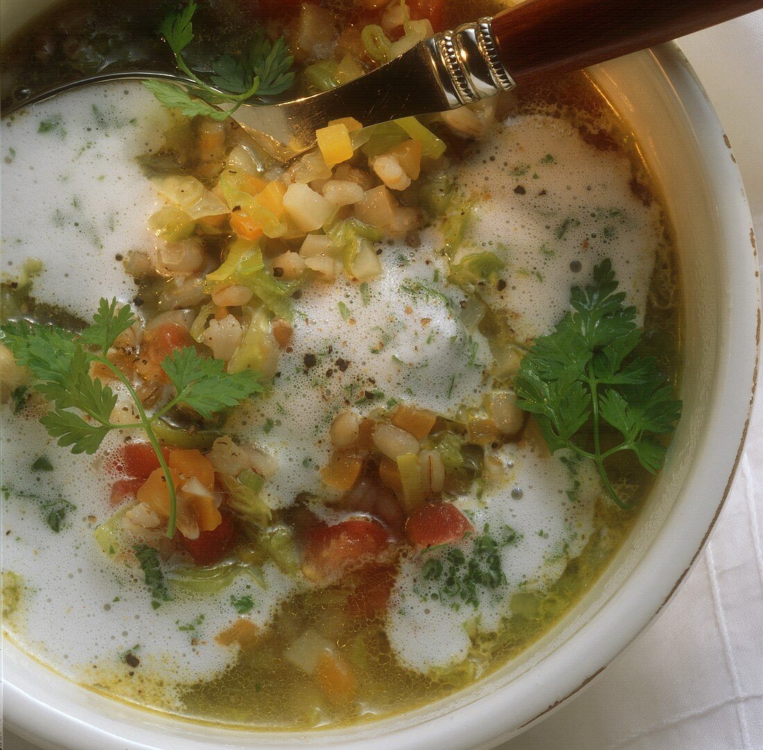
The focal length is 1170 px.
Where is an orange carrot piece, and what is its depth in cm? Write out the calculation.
Position in the image: (335, 678)
Edges: (322, 653), (347, 699)
Size in the image = √((347 - 322)² + (699 - 653)²) = 52 px
Real size ≈ 1.0 cm
Depth = focal length · real size / size in the image = 1170 · 1.0 / 52 = 22.5 cm
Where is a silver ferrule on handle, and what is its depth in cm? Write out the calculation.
Position in the image: (468, 63)
Edges: (452, 31), (486, 97)
Size in the image = √((486 - 452)² + (97 - 31)²) = 74 px
Real size ≈ 1.3 cm
Depth = focal length · real size / size in the image = 1170 · 1.3 / 74 = 20.6 cm
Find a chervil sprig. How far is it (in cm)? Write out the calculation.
Position in the image: (599, 381)
Edges: (573, 289), (628, 506)
Size in the image = √((628 - 573)² + (506 - 289)²) = 224 px
Real size ≈ 4.2 cm
Depth = focal length · real size / size in the image = 1170 · 4.2 / 224 = 21.9 cm
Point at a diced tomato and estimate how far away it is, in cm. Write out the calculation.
Position in the image: (343, 548)
Edges: (304, 563), (386, 531)
Size in the image = √((386 - 304)² + (563 - 531)²) = 88 px
Real size ≈ 1.7 cm
Depth = focal length · real size / size in the image = 1170 · 1.7 / 88 = 22.6 cm
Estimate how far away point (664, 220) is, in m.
0.226
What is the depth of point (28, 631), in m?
0.223
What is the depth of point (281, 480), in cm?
22.5
